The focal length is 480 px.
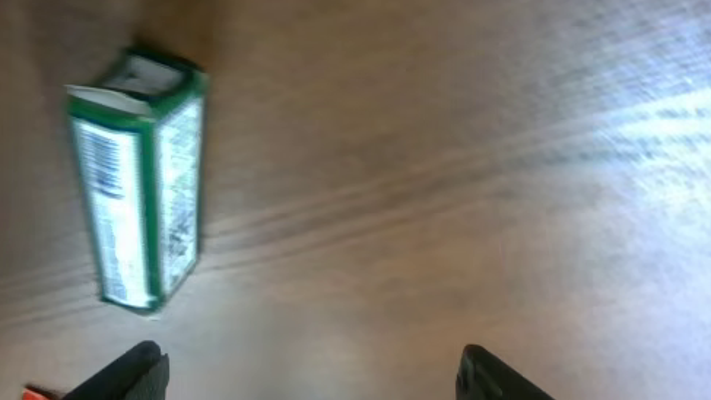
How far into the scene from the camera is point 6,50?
0.14m

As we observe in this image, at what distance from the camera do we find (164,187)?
145 millimetres

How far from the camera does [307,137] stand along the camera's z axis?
0.16m

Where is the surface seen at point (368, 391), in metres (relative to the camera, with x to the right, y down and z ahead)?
(0.007, 0.110, 0.275)

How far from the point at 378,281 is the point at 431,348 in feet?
0.19

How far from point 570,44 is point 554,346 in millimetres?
152

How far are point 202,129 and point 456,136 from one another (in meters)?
0.09

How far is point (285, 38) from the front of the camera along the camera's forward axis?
0.459 feet

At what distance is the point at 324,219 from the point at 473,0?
95mm

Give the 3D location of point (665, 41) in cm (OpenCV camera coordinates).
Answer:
(8.5, -4.4, 13.8)

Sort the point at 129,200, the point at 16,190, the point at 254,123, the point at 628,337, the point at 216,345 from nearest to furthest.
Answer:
1. the point at 129,200
2. the point at 254,123
3. the point at 16,190
4. the point at 628,337
5. the point at 216,345

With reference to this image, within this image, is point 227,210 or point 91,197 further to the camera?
point 227,210

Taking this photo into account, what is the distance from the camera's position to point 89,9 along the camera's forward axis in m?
0.14

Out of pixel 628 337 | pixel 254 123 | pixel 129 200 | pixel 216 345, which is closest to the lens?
pixel 129 200

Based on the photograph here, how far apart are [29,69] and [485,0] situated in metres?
0.15

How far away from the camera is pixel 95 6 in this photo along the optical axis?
0.13m

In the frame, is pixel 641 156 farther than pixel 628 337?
No

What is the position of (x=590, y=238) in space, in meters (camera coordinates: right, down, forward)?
(0.088, 0.015, 0.188)

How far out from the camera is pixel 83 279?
221 mm

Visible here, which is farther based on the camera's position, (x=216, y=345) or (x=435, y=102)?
(x=216, y=345)

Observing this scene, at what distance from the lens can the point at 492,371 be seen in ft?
0.27

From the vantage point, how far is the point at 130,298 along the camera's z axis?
0.17 metres

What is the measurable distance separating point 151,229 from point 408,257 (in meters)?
0.10
